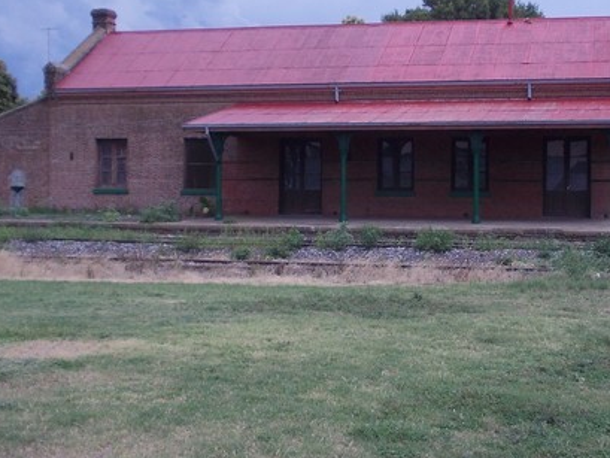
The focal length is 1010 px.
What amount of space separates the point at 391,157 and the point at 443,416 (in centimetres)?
2244

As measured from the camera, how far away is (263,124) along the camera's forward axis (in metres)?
26.9

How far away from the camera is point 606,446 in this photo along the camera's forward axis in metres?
5.84

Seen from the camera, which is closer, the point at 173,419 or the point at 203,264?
the point at 173,419

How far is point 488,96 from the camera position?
28.0 meters

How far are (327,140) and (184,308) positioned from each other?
1754 cm

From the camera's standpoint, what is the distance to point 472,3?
5106 cm

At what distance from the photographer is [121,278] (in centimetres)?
1738

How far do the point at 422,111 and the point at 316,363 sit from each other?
19.4m

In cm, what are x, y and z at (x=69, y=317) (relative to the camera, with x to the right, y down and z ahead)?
(-254, 95, 1112)

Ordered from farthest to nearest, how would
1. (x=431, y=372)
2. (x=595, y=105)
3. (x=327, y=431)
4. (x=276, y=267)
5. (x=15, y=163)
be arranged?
1. (x=15, y=163)
2. (x=595, y=105)
3. (x=276, y=267)
4. (x=431, y=372)
5. (x=327, y=431)

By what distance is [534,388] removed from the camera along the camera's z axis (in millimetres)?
7210

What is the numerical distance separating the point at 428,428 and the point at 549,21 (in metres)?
26.8

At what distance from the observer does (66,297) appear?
1340cm

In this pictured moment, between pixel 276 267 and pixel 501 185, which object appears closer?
pixel 276 267

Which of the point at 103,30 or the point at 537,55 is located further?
the point at 103,30

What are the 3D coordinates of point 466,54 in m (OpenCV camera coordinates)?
(4.80, -5.20, 29.82)

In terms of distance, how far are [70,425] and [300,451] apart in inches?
60.0

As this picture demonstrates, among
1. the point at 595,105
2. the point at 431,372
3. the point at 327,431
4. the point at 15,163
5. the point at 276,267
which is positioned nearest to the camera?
the point at 327,431

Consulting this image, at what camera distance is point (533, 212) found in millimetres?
27247

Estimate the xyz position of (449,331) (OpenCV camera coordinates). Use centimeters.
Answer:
(143, 102, 1002)

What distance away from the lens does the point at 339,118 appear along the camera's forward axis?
87.6ft

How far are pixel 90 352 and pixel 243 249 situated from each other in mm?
11213
